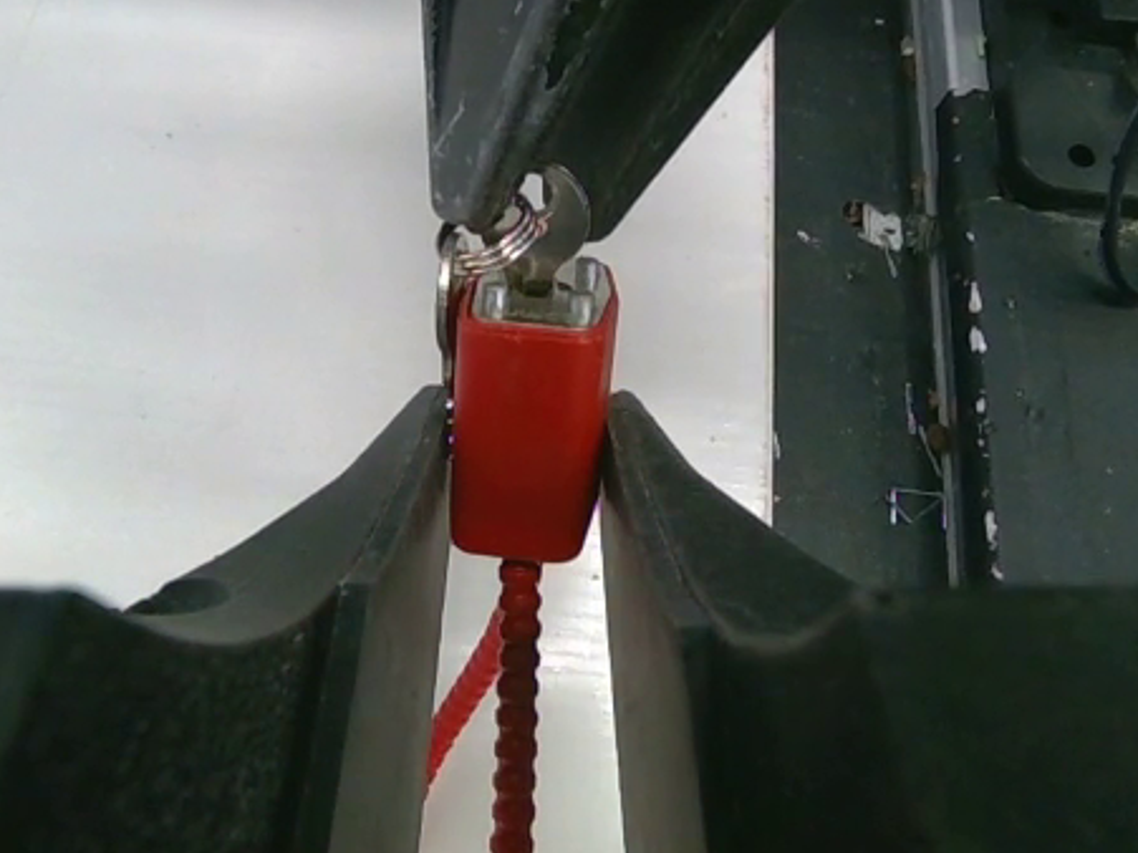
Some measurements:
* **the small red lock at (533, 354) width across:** 2 centimetres
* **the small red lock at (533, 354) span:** 3 centimetres
